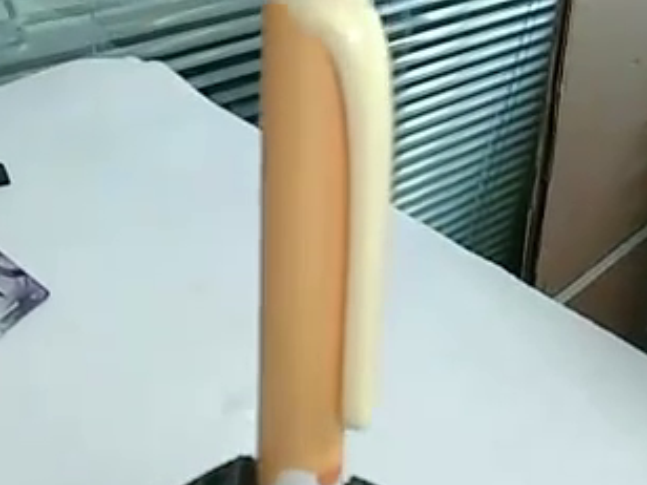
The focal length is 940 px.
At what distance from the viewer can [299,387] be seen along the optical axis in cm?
11.9

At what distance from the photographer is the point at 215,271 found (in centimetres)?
55.5

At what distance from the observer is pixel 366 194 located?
0.381 feet

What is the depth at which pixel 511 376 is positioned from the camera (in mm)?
500

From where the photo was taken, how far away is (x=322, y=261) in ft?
0.382

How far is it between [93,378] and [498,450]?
20.6 cm

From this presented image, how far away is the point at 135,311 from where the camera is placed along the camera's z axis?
52.1 centimetres

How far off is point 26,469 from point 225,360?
117mm

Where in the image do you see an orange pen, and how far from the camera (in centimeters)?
(301, 215), 11.5 centimeters

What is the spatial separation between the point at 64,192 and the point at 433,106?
58.7 centimetres

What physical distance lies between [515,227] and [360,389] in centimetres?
121.7

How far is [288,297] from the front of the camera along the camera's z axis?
11.7 centimetres

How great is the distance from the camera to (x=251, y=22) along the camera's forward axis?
883 millimetres

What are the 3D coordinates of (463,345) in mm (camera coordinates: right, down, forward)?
(77, 57, 517)

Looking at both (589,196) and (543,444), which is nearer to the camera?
(543,444)

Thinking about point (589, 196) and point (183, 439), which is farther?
point (589, 196)

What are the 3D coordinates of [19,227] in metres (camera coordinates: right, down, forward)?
(-0.182, -0.008, 0.577)

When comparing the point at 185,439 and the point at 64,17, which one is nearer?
the point at 185,439
